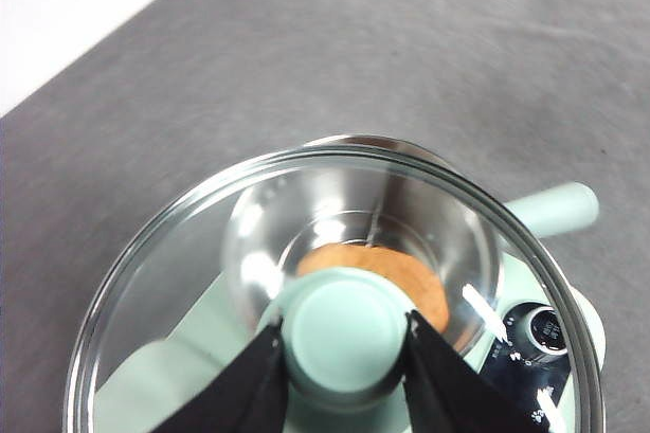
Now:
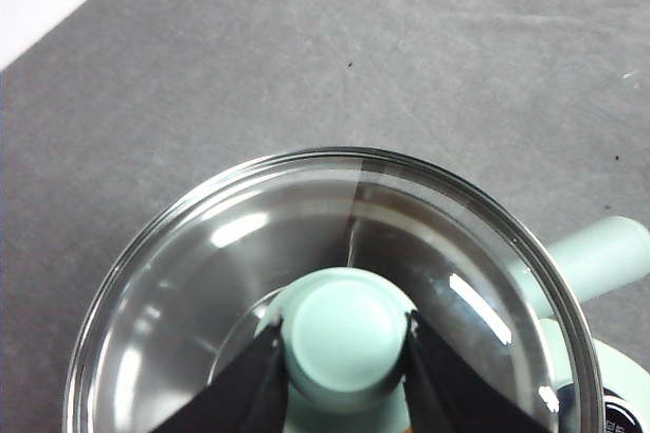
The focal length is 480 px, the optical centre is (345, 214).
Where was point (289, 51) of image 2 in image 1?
[346, 37]
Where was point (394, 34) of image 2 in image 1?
[434, 32]
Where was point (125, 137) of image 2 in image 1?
[212, 94]
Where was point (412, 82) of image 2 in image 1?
[444, 73]
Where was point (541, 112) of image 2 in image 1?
[547, 109]
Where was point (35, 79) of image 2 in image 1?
[143, 40]
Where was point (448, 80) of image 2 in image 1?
[474, 75]
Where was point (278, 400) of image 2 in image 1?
on the gripper
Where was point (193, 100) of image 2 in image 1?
[266, 70]
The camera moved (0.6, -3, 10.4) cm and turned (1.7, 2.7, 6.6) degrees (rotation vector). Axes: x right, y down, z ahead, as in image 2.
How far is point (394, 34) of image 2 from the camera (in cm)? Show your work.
In image 1: (434, 32)
Lens distortion: small
Corrected for the turn = (434, 32) rotated by (-1.7, -2.7, -6.6) degrees = (390, 42)
Parallax in y = 42 − 34 = 8 px, too small to triangulate
Depth by eye ≈ 47.1 cm
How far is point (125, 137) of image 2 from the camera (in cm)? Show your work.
In image 1: (212, 94)
Lens distortion: small
Corrected for the turn = (212, 94) rotated by (-1.7, -2.7, -6.6) degrees = (176, 125)
Parallax in x = 176 − 125 = 51 px
Pixels from centre = 176 − 345 = -169 px
Depth = (focal length × move right − pixels from centre × move ahead) ÷ parallax = (480 × 0.6 − (-169) × 10.4) ÷ 51 = (288 − (-1757.6)) ÷ 51 = 2045.6 ÷ 51 = 40.1 cm
